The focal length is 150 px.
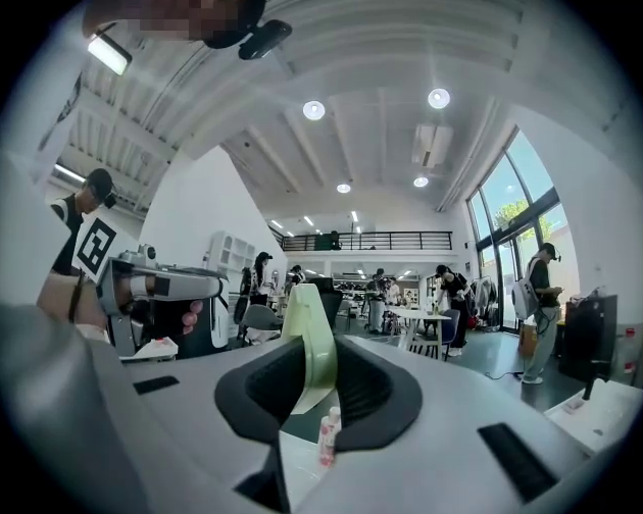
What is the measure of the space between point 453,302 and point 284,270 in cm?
464.9

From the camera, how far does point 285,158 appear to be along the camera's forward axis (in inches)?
209.67

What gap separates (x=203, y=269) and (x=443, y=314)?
2.947m

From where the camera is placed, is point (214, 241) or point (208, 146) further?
point (214, 241)

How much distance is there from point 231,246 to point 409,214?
658.9 cm

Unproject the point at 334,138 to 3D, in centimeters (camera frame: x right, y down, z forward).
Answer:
(42.4, -400.7, 442.5)

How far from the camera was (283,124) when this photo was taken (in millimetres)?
3961

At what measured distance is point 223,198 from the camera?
2.675 metres

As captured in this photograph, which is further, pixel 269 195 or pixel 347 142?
pixel 269 195

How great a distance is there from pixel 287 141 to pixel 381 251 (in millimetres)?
5384

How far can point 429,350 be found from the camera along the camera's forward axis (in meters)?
2.100

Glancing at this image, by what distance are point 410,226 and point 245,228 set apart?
608.5 cm

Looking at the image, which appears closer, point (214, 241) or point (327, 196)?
point (214, 241)

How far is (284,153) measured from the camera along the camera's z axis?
5091 mm

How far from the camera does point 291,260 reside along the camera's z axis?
22.837 feet

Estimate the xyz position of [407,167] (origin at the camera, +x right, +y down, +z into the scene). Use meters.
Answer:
(3.291, -3.428, 4.955)

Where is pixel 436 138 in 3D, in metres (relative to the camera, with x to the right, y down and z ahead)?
(3.141, -3.277, 3.000)

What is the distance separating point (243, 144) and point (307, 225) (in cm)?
460.7

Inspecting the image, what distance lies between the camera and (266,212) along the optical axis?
24.978 feet

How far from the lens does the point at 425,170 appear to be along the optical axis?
4714mm

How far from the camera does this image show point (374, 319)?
3.575m

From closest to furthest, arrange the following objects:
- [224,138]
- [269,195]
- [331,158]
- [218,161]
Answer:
1. [224,138]
2. [218,161]
3. [331,158]
4. [269,195]

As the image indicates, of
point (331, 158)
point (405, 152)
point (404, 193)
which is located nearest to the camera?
point (405, 152)
